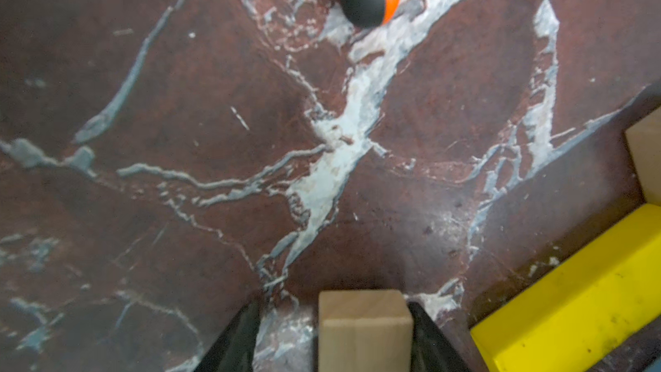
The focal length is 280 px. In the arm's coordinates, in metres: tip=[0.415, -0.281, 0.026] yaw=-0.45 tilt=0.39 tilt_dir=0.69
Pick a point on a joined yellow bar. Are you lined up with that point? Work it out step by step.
Joined yellow bar: at (557, 329)
Spot straight below the gripper: (330, 315)
Offset right in the picture ~ 0.082 m
Offset up in the picture ~ -0.009 m
Picture right, in the arm's axes = (cos(yaw), sin(yaw)) = (cos(-0.45), sin(-0.45)) = (0.900, -0.435)
Picture up, in the arm's axes = (-sin(yaw), cos(yaw)) = (0.435, 0.900)
Move = offset right * picture right + offset up * picture up = 0.082 * (0.900, -0.435) + (-0.009) * (0.435, 0.900) = (0.070, -0.044) m
Goal = tip + move = (0.415, -0.281) + (0.070, -0.044) = (0.485, -0.325) m
Length of the move = sqrt(0.070**2 + (-0.044)**2) = 0.083 m
Lined up (within 0.02 m)? 0.083 >= 0.02, so no
